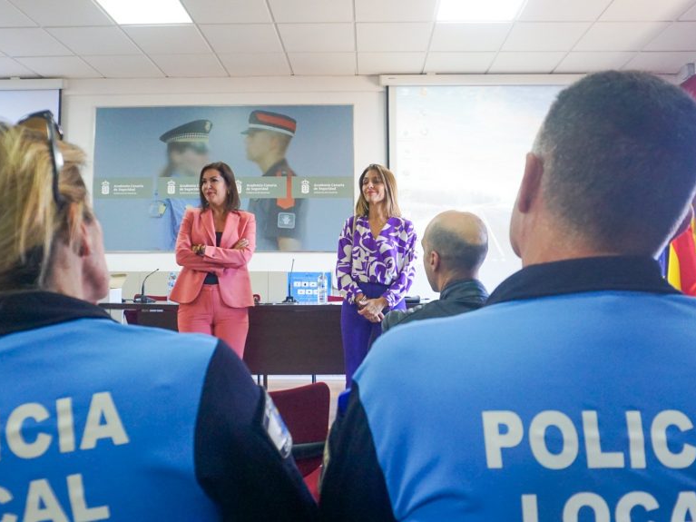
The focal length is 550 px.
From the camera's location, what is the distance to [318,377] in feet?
17.0

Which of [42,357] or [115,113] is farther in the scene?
[115,113]

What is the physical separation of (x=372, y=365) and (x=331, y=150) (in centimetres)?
516

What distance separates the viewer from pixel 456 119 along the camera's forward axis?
550cm

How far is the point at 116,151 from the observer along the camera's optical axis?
5.60m

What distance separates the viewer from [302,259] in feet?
18.1

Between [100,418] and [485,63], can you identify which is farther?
[485,63]

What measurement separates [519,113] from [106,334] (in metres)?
5.54

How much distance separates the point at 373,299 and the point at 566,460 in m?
2.53

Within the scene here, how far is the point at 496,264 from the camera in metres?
5.51

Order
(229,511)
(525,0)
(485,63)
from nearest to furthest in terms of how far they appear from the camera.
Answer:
(229,511) → (525,0) → (485,63)

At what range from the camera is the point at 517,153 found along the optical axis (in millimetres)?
5496

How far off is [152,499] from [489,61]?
5399mm

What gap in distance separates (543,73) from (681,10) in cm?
138

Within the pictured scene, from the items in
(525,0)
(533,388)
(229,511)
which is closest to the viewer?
(533,388)

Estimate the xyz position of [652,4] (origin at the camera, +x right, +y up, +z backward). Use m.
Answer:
(2.38, 2.00, -4.24)

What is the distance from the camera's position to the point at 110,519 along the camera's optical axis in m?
0.55

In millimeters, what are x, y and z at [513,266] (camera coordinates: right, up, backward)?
(1684, -56, -5551)

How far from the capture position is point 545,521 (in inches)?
19.3

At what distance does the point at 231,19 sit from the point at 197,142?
1475mm

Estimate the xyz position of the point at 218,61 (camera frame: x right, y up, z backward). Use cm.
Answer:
(-124, 191, -524)

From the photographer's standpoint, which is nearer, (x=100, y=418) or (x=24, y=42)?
(x=100, y=418)

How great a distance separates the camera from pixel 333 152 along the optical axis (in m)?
5.56
